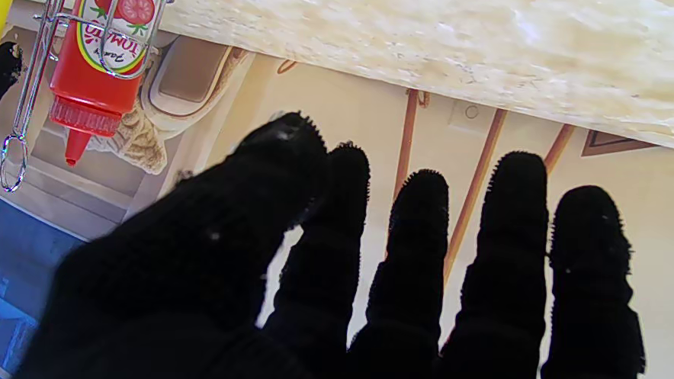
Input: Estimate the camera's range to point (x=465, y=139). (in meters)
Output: ~0.460m
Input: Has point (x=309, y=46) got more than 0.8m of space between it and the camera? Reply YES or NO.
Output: NO
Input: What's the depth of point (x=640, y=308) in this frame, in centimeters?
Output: ~35.6cm
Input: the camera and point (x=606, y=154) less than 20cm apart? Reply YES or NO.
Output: NO
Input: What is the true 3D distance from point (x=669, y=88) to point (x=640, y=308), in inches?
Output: ~8.6in
